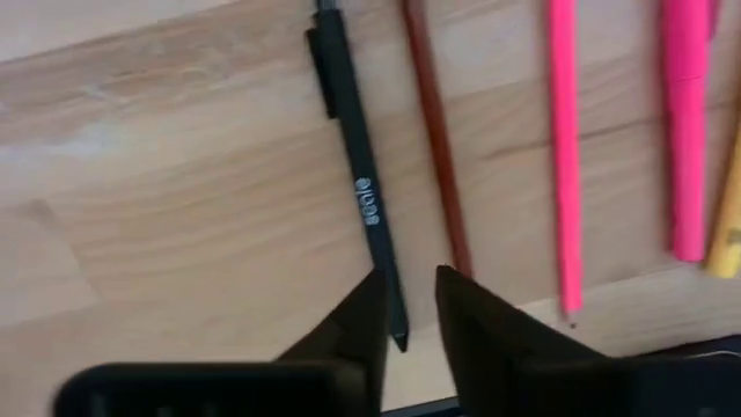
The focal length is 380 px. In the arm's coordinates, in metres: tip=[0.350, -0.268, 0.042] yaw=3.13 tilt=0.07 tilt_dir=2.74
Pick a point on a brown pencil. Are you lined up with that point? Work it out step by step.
Brown pencil: pixel (456, 239)
Going straight down, the gripper lands at: (396, 235)
Error right in the image ≈ 0.022 m
Error up in the image ≈ -0.003 m
Image right, in the arm's axes = (cos(yaw), sin(yaw)) = (cos(3.13), sin(3.13)) = (-1.000, 0.012)
Image up, in the arm's axes = (-sin(yaw), cos(yaw)) = (-0.012, -1.000)
Move = error right × image right + error up × image up = 0.022 × (-1.000, 0.012) + (-0.003) × (-0.012, -1.000) = (-0.022, 0.003) m
New position = tip + move = (0.350, -0.268) + (-0.022, 0.003) = (0.328, -0.265) m
Distance to move = √((-0.022)² + 0.003²) = 0.022 m
Lined up (within 0.02 m)? 0.022 ≥ 0.02, so no
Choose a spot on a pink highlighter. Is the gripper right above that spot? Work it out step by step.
Pink highlighter: pixel (688, 239)
Going straight down, the gripper lands at: (396, 235)
Error right in the image ≈ 0.103 m
Error up in the image ≈ -0.001 m
Image right, in the arm's axes = (cos(yaw), sin(yaw)) = (cos(3.13), sin(3.13)) = (-1.000, 0.012)
Image up, in the arm's axes = (-sin(yaw), cos(yaw)) = (-0.012, -1.000)
Move = error right × image right + error up × image up = 0.103 × (-1.000, 0.012) + (-0.001) × (-0.012, -1.000) = (-0.103, 0.002) m
New position = tip + move = (0.350, -0.268) + (-0.103, 0.002) = (0.247, -0.266) m
Distance to move = √((-0.103)² + 0.002²) = 0.103 m
Lined up (within 0.02 m)? 0.103 ≥ 0.02, so no
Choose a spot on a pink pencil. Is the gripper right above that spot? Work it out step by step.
Pink pencil: pixel (567, 250)
Going straight down, the gripper lands at: (396, 235)
Error right in the image ≈ 0.063 m
Error up in the image ≈ -0.006 m
Image right, in the arm's axes = (cos(yaw), sin(yaw)) = (cos(3.13), sin(3.13)) = (-1.000, 0.012)
Image up, in the arm's axes = (-sin(yaw), cos(yaw)) = (-0.012, -1.000)
Move = error right × image right + error up × image up = 0.063 × (-1.000, 0.012) + (-0.006) × (-0.012, -1.000) = (-0.063, 0.007) m
New position = tip + move = (0.350, -0.268) + (-0.063, 0.007) = (0.287, -0.261) m
Distance to move = √((-0.063)² + 0.007²) = 0.063 m
Lined up (within 0.02 m)? 0.063 ≥ 0.02, so no
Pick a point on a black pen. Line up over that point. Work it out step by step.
Black pen: pixel (328, 38)
Going straight down, the gripper lands at: (396, 235)
Error right in the image ≈ -0.022 m
Error up in the image ≈ 0.065 m
Image right, in the arm's axes = (cos(yaw), sin(yaw)) = (cos(3.13), sin(3.13)) = (-1.000, 0.012)
Image up, in the arm's axes = (-sin(yaw), cos(yaw)) = (-0.012, -1.000)
Move = error right × image right + error up × image up = -0.022 × (-1.000, 0.012) + 0.065 × (-0.012, -1.000) = (0.021, -0.065) m
New position = tip + move = (0.350, -0.268) + (0.021, -0.065) = (0.371, -0.333) m
Distance to move = √(0.021² + (-0.065)²) = 0.068 m
Already lined up (within 0.02 m)? 0.068 ≥ 0.02, so no
